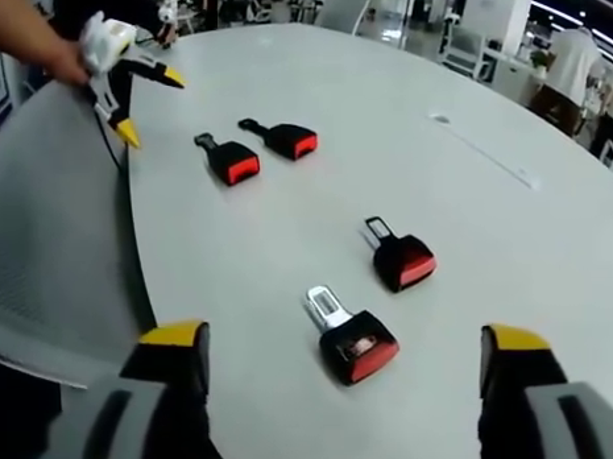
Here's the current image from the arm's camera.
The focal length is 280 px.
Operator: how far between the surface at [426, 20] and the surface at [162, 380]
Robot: around 6089 millimetres
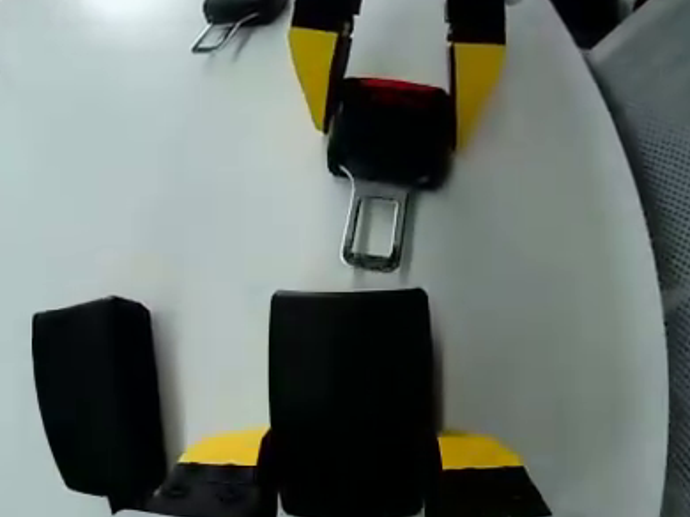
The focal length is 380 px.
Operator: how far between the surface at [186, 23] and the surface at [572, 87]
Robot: around 265 millimetres
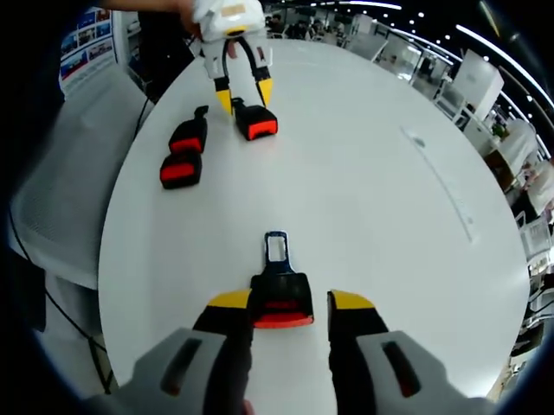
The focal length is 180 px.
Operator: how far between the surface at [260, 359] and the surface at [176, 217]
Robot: around 166 millimetres
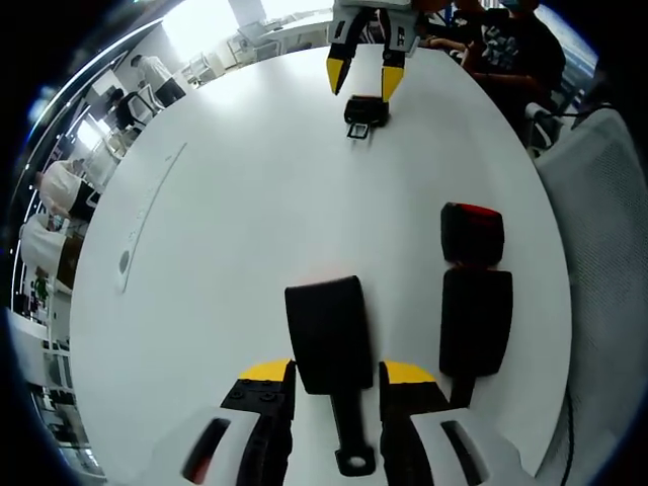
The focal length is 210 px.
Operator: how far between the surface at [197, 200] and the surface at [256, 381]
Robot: around 215 millimetres
